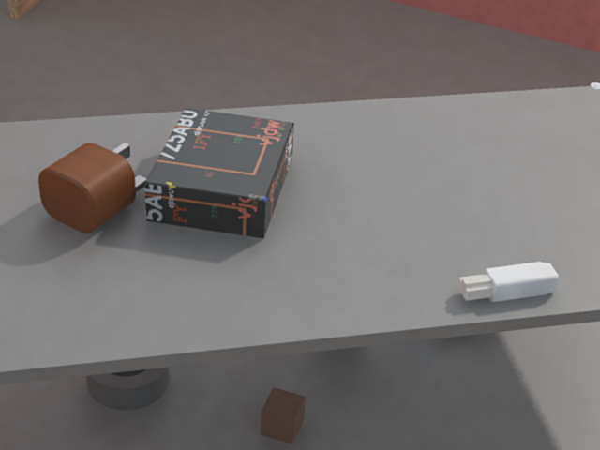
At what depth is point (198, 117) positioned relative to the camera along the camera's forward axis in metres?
0.666

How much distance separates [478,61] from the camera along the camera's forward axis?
359.1 centimetres

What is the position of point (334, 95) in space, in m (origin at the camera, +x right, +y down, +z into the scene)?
(0.106, -0.402, 3.365)

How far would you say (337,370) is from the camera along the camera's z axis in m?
0.721

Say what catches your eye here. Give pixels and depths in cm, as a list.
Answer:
- charger [89,186]: 59.3 cm
- plug [510,282]: 57.5 cm

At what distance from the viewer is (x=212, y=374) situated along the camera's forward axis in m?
0.712

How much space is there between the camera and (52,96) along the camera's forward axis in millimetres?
3277

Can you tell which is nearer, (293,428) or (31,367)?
(31,367)

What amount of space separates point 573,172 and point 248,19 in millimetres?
3165

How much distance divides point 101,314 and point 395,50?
316.1 cm

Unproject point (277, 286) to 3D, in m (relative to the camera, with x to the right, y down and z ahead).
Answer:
(-0.012, 0.033, 0.583)

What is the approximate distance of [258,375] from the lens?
71.4 centimetres

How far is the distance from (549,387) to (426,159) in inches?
6.83

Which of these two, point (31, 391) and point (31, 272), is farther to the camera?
point (31, 391)

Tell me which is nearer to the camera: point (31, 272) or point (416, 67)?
point (31, 272)

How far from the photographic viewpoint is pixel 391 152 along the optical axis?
2.284 ft

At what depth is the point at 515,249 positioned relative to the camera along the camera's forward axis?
620 millimetres

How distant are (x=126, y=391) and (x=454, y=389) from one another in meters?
0.212
